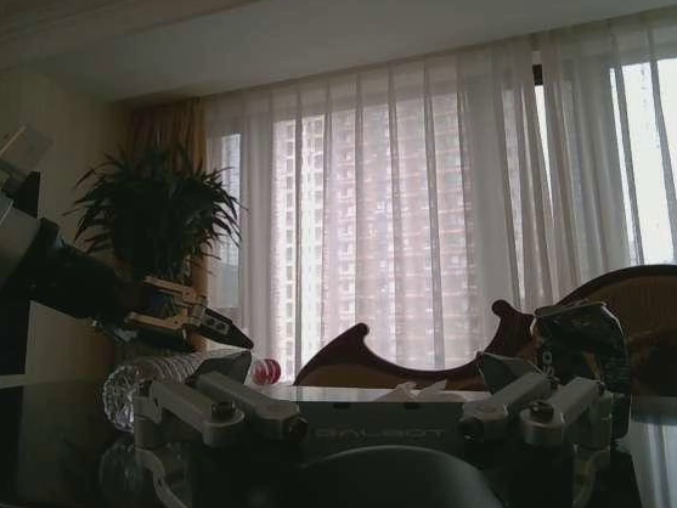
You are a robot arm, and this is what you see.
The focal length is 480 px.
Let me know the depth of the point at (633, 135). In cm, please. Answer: 218.0 cm
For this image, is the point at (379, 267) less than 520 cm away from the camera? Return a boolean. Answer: true
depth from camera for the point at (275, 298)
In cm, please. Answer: 264.5 cm
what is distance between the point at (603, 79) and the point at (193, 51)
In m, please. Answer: 1.980 m
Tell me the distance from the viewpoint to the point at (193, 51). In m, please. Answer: 2.285 m
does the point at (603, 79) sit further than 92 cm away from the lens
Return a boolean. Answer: true
